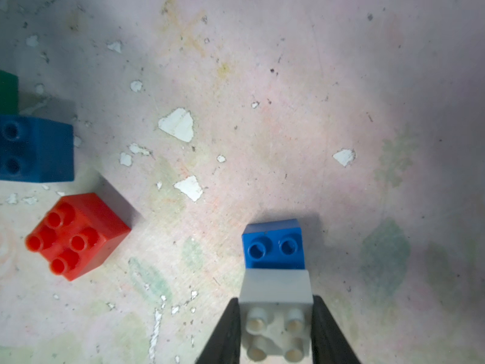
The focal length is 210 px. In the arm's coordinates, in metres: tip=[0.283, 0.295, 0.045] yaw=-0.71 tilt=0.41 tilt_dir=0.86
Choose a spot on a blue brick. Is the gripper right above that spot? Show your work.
Blue brick: pixel (272, 240)
Spot straight below the gripper: (270, 304)
Gap right in the image ≈ 0.000 m
Gap up in the image ≈ 0.024 m
Image right, in the arm's axes = (cos(yaw), sin(yaw)) = (cos(-0.71), sin(-0.71)) = (0.758, -0.652)
Image up, in the arm's axes = (-sin(yaw), cos(yaw)) = (0.652, 0.758)
Move = gap right × image right + gap up × image up = 0.000 × (0.758, -0.652) + 0.024 × (0.652, 0.758) = (0.016, 0.018) m
Target = tip + move = (0.283, 0.295) + (0.016, 0.018) = (0.299, 0.313) m
Distance to move = √(0.016² + 0.018²) = 0.024 m
Lined up (within 0.02 m)? 0.024 ≥ 0.02, so no
